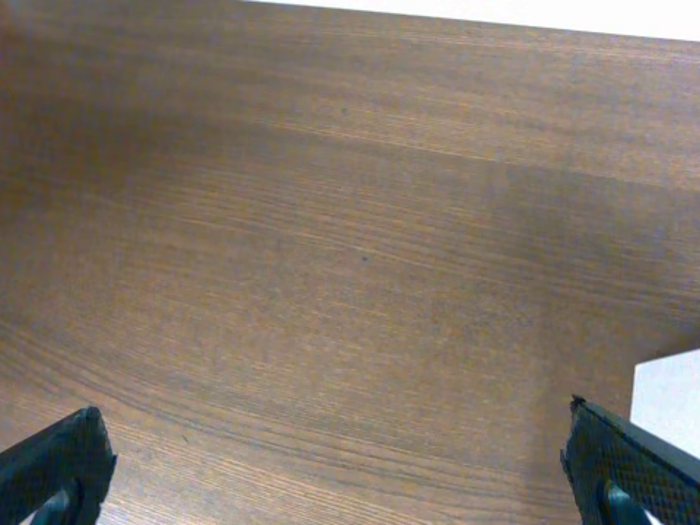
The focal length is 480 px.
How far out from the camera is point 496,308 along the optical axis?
1.185 feet

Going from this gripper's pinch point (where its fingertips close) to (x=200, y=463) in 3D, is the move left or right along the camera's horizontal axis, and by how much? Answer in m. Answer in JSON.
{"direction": "left", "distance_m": 0.109}

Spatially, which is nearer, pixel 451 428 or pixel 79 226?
pixel 451 428

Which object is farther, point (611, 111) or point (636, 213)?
point (611, 111)

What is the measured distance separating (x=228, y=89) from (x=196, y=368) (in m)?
0.269

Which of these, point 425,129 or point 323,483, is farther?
point 425,129

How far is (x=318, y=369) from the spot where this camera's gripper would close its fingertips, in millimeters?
272

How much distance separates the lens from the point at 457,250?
1.247 ft

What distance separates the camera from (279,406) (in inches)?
14.04

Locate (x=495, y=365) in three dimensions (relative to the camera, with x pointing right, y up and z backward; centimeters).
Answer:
(10.6, -7.5, -34.8)

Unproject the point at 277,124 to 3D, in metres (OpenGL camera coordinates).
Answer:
(-0.068, 0.129, -0.441)

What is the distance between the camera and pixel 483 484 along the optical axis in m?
0.323

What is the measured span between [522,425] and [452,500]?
0.071 metres

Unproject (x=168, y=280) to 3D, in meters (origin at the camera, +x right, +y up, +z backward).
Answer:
(-0.155, -0.016, -0.402)

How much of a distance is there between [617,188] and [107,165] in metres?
0.455

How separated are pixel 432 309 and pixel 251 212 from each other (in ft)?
0.579

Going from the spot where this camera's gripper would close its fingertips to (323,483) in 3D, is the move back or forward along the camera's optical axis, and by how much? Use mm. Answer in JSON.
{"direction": "forward", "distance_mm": 240}

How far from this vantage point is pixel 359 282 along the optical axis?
381mm

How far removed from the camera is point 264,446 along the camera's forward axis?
0.348 m

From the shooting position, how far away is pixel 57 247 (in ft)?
1.398

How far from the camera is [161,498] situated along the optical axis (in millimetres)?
345

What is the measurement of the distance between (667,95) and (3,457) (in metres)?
0.493

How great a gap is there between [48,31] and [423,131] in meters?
0.440

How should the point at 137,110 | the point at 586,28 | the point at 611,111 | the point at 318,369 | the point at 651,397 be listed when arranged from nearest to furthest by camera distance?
the point at 651,397 → the point at 318,369 → the point at 611,111 → the point at 586,28 → the point at 137,110

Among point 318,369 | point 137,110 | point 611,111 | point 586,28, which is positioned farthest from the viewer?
point 137,110

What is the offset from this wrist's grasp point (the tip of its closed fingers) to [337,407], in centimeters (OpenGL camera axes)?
(-0.7, -7.4, -25.6)

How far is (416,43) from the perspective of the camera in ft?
1.482
